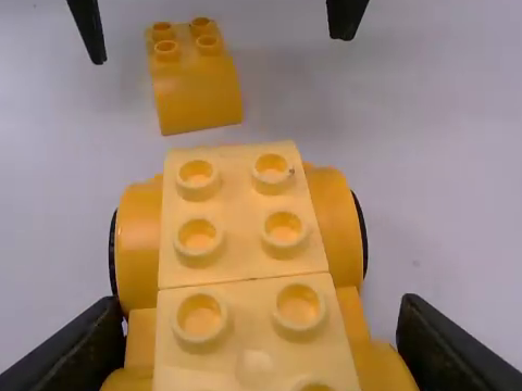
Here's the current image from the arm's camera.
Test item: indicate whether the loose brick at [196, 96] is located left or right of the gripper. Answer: left
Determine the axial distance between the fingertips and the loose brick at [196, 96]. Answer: around 84 millimetres
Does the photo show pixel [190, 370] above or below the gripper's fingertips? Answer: below
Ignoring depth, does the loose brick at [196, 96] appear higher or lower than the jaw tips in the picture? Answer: higher
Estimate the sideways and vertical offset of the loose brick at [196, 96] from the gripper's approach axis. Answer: left 25 millimetres; up 27 millimetres
